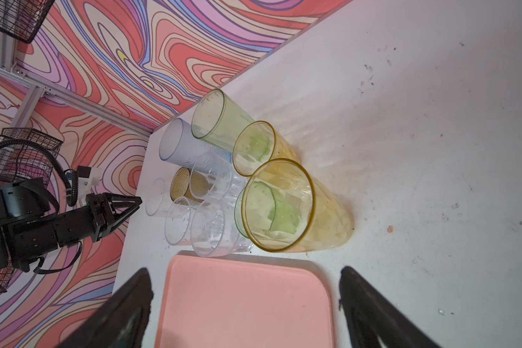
Q1. You're looking through the wrist camera. How would you move to aim straight at the salmon-pink plastic tray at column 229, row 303 (millimetres)?
A1. left: 18, down: 285

Q2. If the end effector travels 64 millimetres straight along where it's pointed, does it stop short of the salmon-pink plastic tray? Return a boolean.
A2. true

